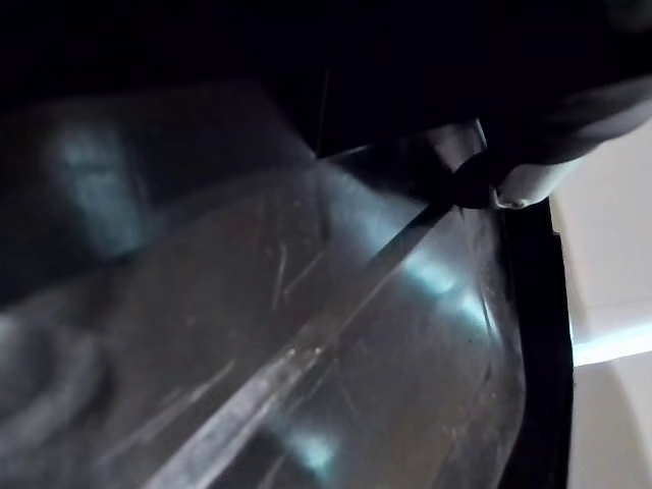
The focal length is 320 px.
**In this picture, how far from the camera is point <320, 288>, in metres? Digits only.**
0.087

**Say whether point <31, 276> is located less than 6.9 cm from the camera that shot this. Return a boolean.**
True

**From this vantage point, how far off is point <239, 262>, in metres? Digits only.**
0.072

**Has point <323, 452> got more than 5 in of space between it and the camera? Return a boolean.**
False

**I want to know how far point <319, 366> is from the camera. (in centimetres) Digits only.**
8.3

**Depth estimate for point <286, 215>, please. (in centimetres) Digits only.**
8.1

